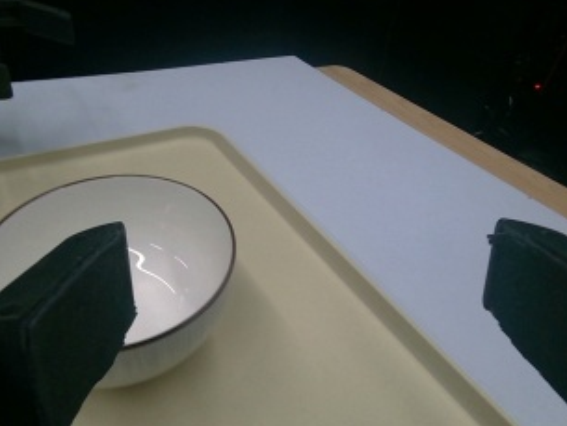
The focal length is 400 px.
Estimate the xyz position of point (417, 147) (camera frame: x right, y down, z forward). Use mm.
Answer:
(142, -69, 432)

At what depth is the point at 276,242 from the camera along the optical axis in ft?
0.95

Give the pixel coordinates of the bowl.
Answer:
(177, 265)

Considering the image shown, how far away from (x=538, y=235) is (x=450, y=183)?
1.061ft

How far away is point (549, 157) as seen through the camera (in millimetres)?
1656

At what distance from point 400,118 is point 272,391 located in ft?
1.38

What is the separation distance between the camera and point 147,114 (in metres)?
0.42

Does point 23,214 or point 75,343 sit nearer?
point 75,343

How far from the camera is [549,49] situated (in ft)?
5.18

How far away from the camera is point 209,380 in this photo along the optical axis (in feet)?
0.67

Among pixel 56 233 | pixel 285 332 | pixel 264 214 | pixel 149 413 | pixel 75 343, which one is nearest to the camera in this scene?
pixel 75 343

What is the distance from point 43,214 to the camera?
0.670 feet

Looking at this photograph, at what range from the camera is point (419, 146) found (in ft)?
1.43

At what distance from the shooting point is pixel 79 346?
0.07 m

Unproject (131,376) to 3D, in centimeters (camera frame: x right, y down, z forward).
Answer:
(-6.1, 6.6, 16.0)

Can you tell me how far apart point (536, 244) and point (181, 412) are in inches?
6.82

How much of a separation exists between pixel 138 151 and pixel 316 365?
0.816ft
